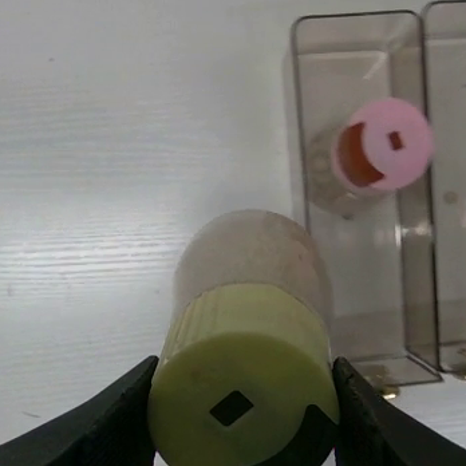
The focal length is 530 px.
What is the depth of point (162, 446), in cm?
12.6
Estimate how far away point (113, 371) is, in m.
0.374
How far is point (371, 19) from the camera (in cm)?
31.3
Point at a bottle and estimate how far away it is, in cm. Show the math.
Location: (244, 401)
Edge pixels: (167, 337), (330, 371)
Apparent size = sqrt((330 - 167)^2 + (371 - 337)^2) = 167 px
Physical size ≈ 4.0 cm
Distance = focal length * physical size / apparent size = 530 * 4.0 / 167 = 12.7 cm
